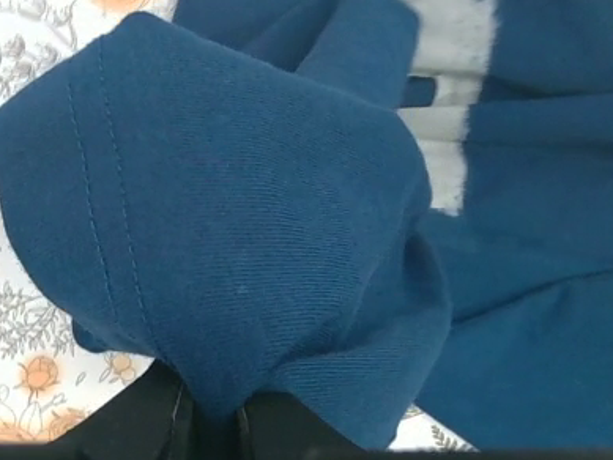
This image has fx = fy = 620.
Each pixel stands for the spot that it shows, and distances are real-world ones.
Going straight from the spot at column 391, row 366 to the spot at column 147, row 153 covers 3 inches.
The spot at column 131, row 287 has a depth from the camera of 4 inches.
In this photo, of the spot at column 391, row 366 and the spot at column 338, row 255, the more distant one is the spot at column 391, row 366.
The scene depth at the spot at column 460, row 38 is 12 inches.
Measured from the camera, the spot at column 44, row 122 is 4 inches away.
The depth of the spot at column 52, row 215 is 4 inches.
The z-distance from the camera to the spot at column 147, row 153 is 4 inches.
The straight-line distance between the spot at column 338, row 255 and the spot at column 52, row 215 is 2 inches.
